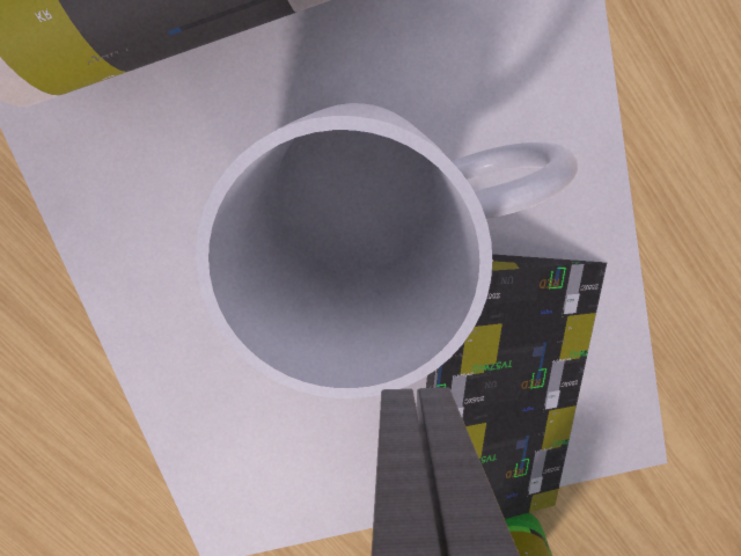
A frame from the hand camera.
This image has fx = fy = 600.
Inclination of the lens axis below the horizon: 71°
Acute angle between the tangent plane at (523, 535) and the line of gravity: 0°
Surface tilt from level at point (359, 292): 89°
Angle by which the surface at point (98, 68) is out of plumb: 21°
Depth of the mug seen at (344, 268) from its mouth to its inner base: 11.4 cm
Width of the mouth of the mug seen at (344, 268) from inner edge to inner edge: 8.1 cm
